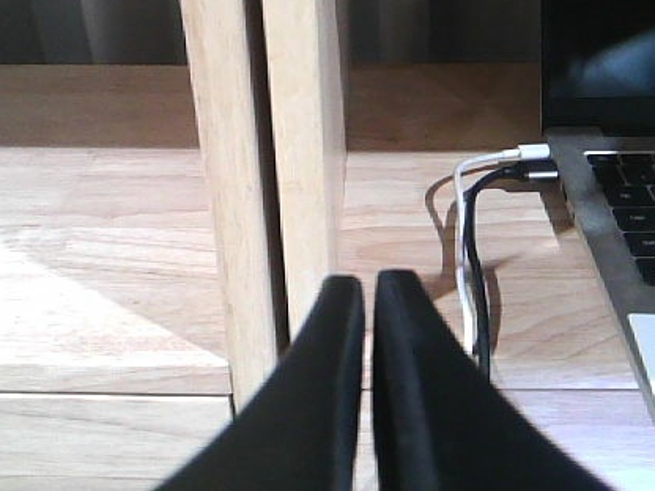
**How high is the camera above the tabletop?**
23.2 cm

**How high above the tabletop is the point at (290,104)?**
11.5 cm

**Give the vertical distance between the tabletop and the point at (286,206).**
7.3 cm

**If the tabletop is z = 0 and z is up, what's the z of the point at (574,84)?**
3.9 cm

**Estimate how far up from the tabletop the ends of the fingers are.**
14.8 cm

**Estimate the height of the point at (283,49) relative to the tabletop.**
13.5 cm

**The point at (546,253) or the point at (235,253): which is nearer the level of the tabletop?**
the point at (546,253)

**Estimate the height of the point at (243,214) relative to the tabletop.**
7.3 cm

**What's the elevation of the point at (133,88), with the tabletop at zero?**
0.0 cm

